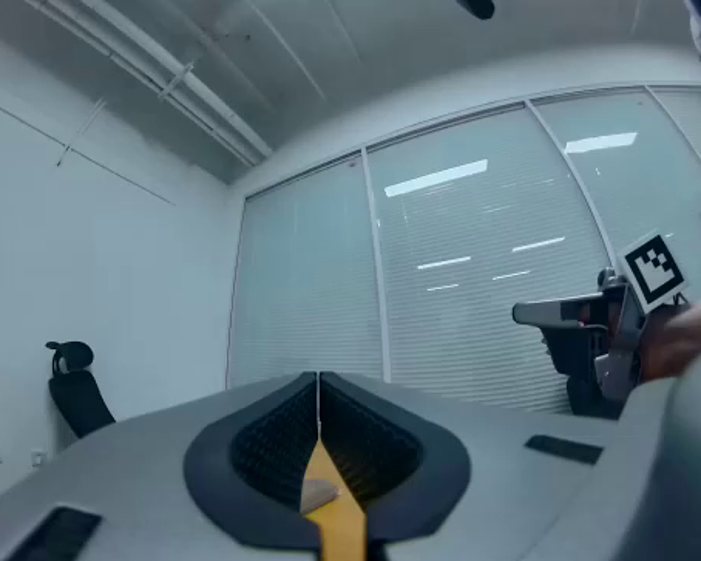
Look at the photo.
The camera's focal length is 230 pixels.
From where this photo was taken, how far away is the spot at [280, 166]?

5.8 feet

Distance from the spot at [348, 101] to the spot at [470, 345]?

6.7 feet

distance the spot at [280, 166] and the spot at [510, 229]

5.7 feet

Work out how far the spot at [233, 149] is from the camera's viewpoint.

5.6 feet

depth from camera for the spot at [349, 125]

5.2 feet

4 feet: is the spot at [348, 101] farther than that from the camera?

Yes

